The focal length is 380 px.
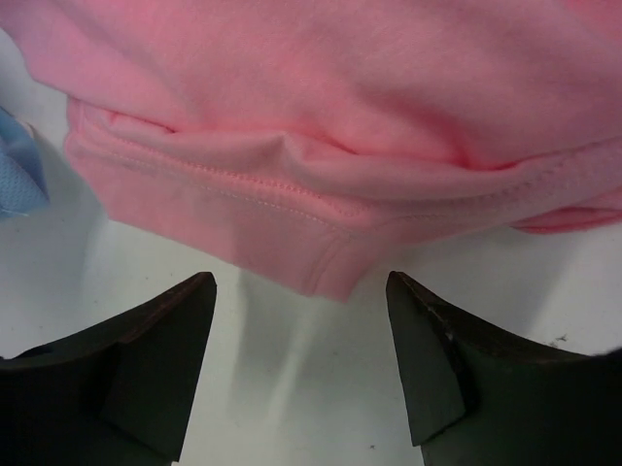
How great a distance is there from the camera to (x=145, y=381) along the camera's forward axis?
0.297ft

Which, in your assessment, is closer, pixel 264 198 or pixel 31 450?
pixel 31 450

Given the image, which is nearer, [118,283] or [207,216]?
[207,216]

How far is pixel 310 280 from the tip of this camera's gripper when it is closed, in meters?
0.005

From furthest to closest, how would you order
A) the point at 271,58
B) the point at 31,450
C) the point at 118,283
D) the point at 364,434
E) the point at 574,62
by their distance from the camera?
the point at 118,283 → the point at 364,434 → the point at 271,58 → the point at 574,62 → the point at 31,450

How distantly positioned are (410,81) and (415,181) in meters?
0.03

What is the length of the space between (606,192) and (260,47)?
0.378ft

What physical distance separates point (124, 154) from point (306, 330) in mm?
108

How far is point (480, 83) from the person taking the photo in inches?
3.97

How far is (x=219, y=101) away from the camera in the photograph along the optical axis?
12.8cm

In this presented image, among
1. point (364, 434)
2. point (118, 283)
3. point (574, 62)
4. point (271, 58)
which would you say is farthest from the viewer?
point (118, 283)

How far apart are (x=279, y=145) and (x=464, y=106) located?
0.06m

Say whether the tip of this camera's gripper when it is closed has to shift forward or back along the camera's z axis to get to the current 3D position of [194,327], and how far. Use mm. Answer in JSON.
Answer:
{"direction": "back", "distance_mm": 24}

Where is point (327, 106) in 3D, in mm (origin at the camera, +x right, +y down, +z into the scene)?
(4, -41, 118)

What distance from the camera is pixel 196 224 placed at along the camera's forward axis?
0.16m

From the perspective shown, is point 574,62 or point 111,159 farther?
point 111,159

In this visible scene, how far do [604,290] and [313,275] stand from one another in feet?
0.34

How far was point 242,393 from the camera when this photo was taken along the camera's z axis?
199 mm

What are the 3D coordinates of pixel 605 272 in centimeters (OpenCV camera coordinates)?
(10.3, 1.2, 13.2)

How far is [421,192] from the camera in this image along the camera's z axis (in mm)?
113

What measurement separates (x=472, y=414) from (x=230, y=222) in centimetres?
11.0

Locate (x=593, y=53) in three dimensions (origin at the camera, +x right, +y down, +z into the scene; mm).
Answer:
(70, -46, 94)

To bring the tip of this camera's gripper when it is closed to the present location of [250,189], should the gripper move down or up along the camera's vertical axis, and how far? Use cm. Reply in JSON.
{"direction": "up", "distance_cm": 3.4}

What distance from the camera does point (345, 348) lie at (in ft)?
0.57

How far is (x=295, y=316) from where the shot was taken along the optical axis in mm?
176

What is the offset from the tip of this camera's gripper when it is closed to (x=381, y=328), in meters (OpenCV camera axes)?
(0.035, 0.023, 0.015)

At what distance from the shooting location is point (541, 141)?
0.335 feet
